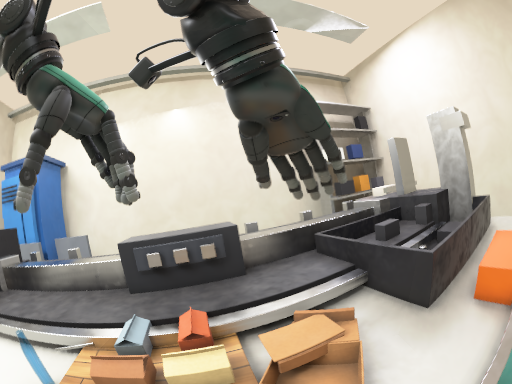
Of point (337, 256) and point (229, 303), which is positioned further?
point (337, 256)

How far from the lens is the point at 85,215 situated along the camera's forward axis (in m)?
2.071

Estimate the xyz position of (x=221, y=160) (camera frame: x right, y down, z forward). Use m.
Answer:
(-0.442, -0.404, 2.655)

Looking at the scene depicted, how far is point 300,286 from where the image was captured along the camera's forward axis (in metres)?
0.468

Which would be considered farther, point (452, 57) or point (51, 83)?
point (452, 57)

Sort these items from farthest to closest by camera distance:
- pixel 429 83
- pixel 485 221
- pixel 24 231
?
pixel 429 83 → pixel 24 231 → pixel 485 221

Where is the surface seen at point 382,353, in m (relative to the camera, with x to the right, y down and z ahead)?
(0.208, 0.266, 0.230)

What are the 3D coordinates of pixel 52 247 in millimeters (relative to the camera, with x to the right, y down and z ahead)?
(-2294, 626, 1522)

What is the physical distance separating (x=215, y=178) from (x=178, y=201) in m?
0.547

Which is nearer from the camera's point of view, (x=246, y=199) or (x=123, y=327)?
(x=123, y=327)

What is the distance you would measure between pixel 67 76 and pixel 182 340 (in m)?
0.410

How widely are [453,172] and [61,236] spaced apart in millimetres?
3530

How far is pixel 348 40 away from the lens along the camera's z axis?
223.9cm

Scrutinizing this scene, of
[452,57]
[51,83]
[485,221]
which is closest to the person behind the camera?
[51,83]

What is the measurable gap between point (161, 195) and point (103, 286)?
6.580 feet

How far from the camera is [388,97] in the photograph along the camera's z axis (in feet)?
8.282

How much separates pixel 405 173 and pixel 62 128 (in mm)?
1250

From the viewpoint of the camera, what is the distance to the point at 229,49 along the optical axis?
11.6 centimetres

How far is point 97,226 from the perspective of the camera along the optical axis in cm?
211.5

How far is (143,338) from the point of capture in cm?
28.7

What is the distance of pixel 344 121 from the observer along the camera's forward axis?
3.325m

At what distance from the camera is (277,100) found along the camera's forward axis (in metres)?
0.146

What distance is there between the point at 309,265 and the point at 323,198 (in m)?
2.377
